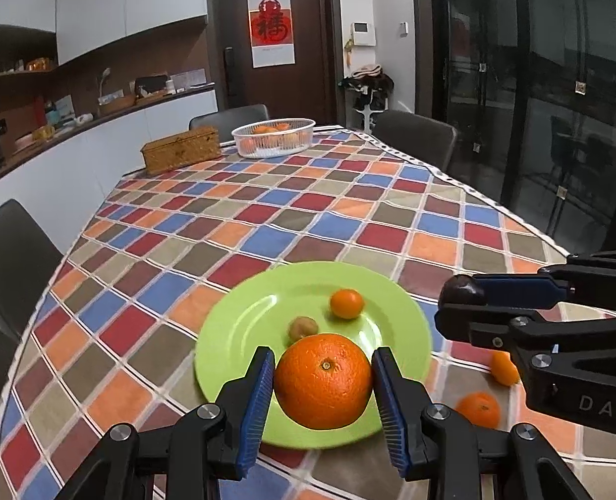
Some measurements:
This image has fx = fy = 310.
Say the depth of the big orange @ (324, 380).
I'd say 10.0 centimetres.
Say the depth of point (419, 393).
I'd say 8.6 centimetres.
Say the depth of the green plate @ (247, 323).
I'd say 30.5 centimetres.
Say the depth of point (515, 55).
I'd say 101.9 centimetres.
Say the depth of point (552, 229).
I'd say 111.7 centimetres.
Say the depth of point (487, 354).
I'd say 24.9 centimetres.
